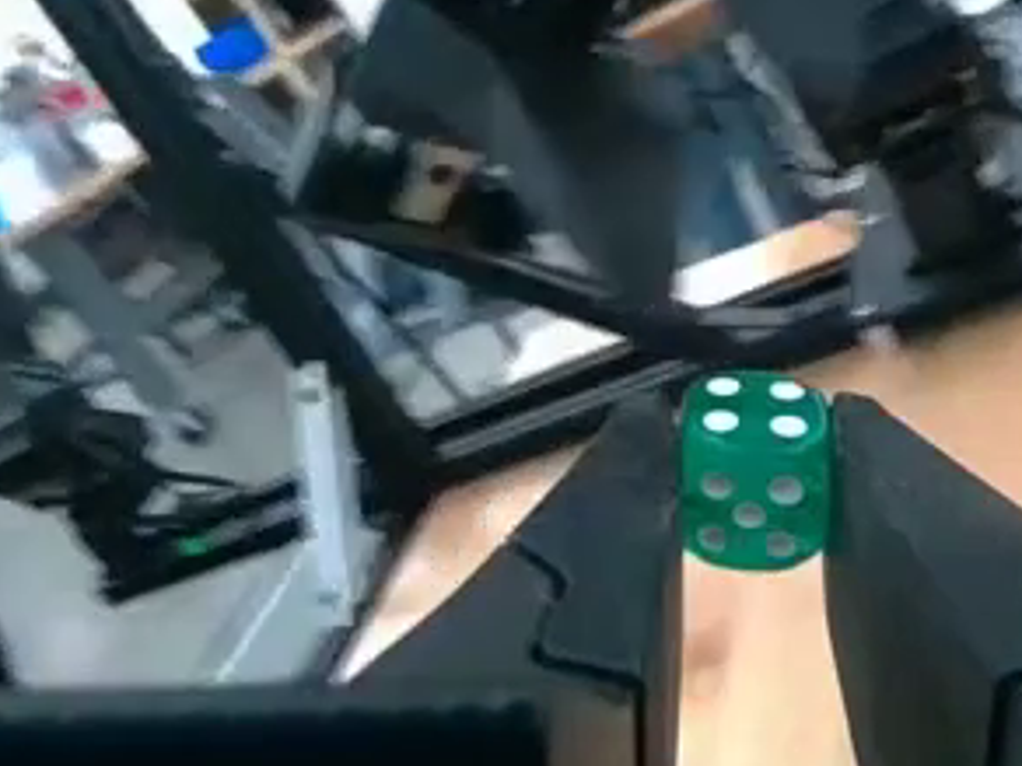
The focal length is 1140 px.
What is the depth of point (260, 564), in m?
0.729
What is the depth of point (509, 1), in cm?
19.8
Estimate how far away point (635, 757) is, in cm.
6.1
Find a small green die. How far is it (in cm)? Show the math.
Position in the image: (754, 477)
Edges: (757, 372), (757, 571)
Size in pixels = 571 − 372 = 199 px
Physical size ≈ 1.8 cm
Depth = focal length × physical size / size in pixels = 1140 × 1.8 / 199 = 10.3 cm
